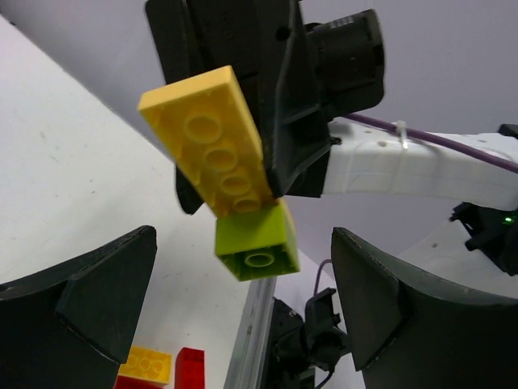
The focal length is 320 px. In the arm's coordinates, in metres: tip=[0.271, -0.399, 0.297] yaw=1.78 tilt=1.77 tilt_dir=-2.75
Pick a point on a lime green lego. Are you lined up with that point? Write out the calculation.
Lime green lego: pixel (256, 242)
Spot straight below the gripper: (241, 233)
Offset right in the image ≈ 0.000 m
Offset up in the image ≈ -0.014 m
Image right, in the arm's axes = (cos(yaw), sin(yaw)) = (cos(1.78), sin(1.78)) = (-0.208, 0.978)
Image up, in the arm's axes = (-sin(yaw), cos(yaw)) = (-0.978, -0.208)
Move = offset right × image right + offset up × image up = 0.000 × (-0.208, 0.978) + (-0.014) × (-0.978, -0.208) = (0.014, 0.003) m
New position = tip + move = (0.271, -0.399) + (0.014, 0.003) = (0.285, -0.396) m
Length of the move = √(0.014² + 0.003²) = 0.014 m
Lined up (within 0.02 m)? 0.014 < 0.02, so yes
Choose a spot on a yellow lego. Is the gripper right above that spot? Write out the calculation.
Yellow lego: pixel (198, 115)
Spot straight below the gripper: (241, 233)
Offset right in the image ≈ -0.050 m
Offset up in the image ≈ -0.014 m (measured in the arm's xy plane; from this camera angle, the point appears above the landing spot)
Image right, in the arm's axes = (cos(yaw), sin(yaw)) = (cos(1.78), sin(1.78)) = (-0.208, 0.978)
Image up, in the arm's axes = (-sin(yaw), cos(yaw)) = (-0.978, -0.208)
Move = offset right × image right + offset up × image up = -0.050 × (-0.208, 0.978) + (-0.014) × (-0.978, -0.208) = (0.024, -0.046) m
New position = tip + move = (0.271, -0.399) + (0.024, -0.046) = (0.295, -0.445) m
Length of the move = √(0.024² + (-0.046)²) = 0.052 m
Lined up (within 0.02 m)? 0.052 ≥ 0.02, so no
